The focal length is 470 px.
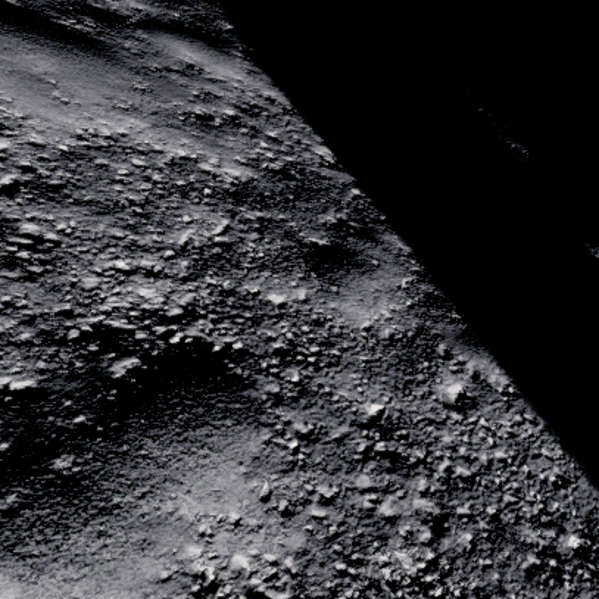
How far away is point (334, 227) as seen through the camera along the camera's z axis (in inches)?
122

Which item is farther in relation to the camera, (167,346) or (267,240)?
(267,240)

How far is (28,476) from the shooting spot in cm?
142

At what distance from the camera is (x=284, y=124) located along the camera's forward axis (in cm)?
396

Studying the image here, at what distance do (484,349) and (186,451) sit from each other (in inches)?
76.5

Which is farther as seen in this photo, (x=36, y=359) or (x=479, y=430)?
(x=479, y=430)

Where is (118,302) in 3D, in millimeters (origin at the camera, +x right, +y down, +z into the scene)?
(-742, 18, 2001)

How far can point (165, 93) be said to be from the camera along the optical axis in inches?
137

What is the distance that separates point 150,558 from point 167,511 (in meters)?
0.14

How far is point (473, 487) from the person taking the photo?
2.02 metres

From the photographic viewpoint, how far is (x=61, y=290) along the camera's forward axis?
76.2 inches

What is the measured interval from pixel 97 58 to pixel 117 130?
3.11 ft

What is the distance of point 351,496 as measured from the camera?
1764 mm

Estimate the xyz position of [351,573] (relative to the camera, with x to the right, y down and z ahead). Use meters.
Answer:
(0.18, 0.94, 1.56)

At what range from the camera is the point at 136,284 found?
2.10 metres

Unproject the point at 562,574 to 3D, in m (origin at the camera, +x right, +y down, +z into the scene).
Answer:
(1.13, 1.18, 1.88)

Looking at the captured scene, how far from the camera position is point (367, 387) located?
7.23 feet

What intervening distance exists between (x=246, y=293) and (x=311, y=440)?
816 millimetres

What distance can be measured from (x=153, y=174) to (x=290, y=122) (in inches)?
66.5

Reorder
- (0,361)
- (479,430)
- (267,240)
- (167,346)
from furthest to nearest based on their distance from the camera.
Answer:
(267,240), (479,430), (167,346), (0,361)

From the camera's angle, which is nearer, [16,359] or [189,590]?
[189,590]

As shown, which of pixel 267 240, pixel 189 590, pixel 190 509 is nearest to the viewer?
pixel 189 590

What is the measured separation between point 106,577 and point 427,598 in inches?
42.2
